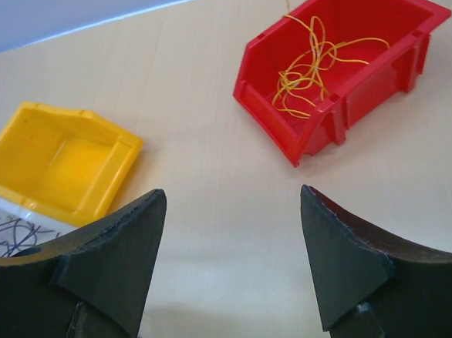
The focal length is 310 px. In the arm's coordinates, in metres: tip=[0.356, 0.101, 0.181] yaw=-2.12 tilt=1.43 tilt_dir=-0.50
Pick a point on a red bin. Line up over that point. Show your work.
Red bin: at (359, 6)
Going straight down, the gripper lands at: (295, 261)
Offset right in the picture ≈ 0.105 m
Offset up in the picture ≈ 0.244 m
Picture right, in the arm's axes = (cos(yaw), sin(yaw)) = (cos(-2.12), sin(-2.12)) = (-0.522, -0.853)
Picture up, in the arm's axes = (-sin(yaw), cos(yaw)) = (0.853, -0.522)
Move = offset right · picture right + offset up · picture up = 0.105 · (-0.522, -0.853) + 0.244 · (0.853, -0.522) = (0.153, -0.217) m
Goal = tip + move = (0.356, 0.101) + (0.153, -0.217) = (0.509, -0.116) m
Length of the move = √(0.153² + (-0.217)²) = 0.266 m
Lined up to begin with (within 0.02 m)? 0.266 ≥ 0.02, so no
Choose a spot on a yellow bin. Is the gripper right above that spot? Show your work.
Yellow bin: at (64, 161)
Going straight down, the gripper lands at: (295, 261)
Offset right in the picture ≈ -0.318 m
Offset up in the picture ≈ 0.159 m
Picture right, in the arm's axes = (cos(yaw), sin(yaw)) = (cos(-2.12), sin(-2.12)) = (-0.522, -0.853)
Picture up, in the arm's axes = (-sin(yaw), cos(yaw)) = (0.853, -0.522)
Move = offset right · picture right + offset up · picture up = -0.318 · (-0.522, -0.853) + 0.159 · (0.853, -0.522) = (0.302, 0.188) m
Goal = tip + move = (0.356, 0.101) + (0.302, 0.188) = (0.658, 0.289) m
Length of the move = √(0.302² + 0.188²) = 0.356 m
Lined up (within 0.02 m)? 0.356 ≥ 0.02, so no
